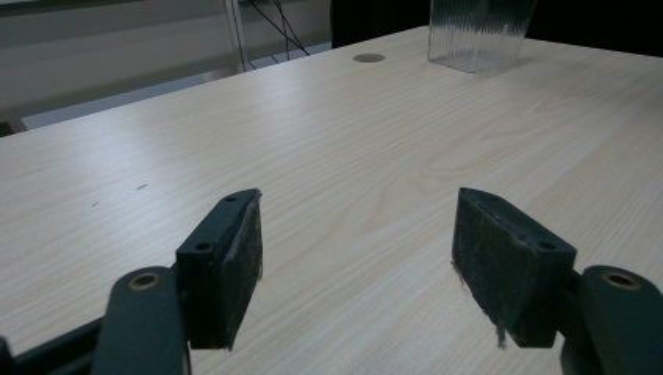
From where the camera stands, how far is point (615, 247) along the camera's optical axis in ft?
0.625

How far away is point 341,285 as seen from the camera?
17.9 cm

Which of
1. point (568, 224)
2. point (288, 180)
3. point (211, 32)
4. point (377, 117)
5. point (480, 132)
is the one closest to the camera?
point (568, 224)

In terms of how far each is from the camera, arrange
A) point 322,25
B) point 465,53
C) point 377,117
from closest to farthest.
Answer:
point 377,117 < point 465,53 < point 322,25

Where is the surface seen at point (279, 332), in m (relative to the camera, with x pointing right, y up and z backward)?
(-0.024, -0.067, -0.158)

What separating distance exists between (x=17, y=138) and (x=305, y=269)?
0.358 metres

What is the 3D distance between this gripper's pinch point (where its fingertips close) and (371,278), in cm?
8.0

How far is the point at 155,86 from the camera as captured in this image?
1.277 metres

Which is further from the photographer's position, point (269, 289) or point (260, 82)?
point (260, 82)

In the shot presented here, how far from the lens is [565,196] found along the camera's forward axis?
0.753ft

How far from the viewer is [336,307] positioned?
0.168 metres

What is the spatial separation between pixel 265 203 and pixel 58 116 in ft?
4.333

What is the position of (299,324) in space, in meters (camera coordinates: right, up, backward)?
(-0.015, -0.065, -0.161)

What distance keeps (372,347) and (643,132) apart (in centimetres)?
31.5

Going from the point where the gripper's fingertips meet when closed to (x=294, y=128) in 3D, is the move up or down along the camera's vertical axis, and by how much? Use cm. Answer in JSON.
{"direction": "up", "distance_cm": 6.4}

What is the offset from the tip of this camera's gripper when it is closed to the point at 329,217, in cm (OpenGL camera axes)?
(-1.1, -1.2, -10.8)

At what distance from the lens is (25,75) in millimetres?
1074

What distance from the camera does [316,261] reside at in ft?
0.630

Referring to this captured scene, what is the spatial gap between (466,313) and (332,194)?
11.7 centimetres

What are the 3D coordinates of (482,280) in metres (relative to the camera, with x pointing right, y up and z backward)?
(0.039, -0.024, -0.087)

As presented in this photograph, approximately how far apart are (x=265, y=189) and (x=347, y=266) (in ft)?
0.311

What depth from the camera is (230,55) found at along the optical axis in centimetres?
141.3

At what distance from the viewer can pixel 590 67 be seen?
0.430m

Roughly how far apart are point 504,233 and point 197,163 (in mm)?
260

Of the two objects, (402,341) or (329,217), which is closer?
(402,341)

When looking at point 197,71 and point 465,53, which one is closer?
point 465,53

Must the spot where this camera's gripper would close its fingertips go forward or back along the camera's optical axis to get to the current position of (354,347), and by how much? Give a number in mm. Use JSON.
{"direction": "forward", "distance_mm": 37}
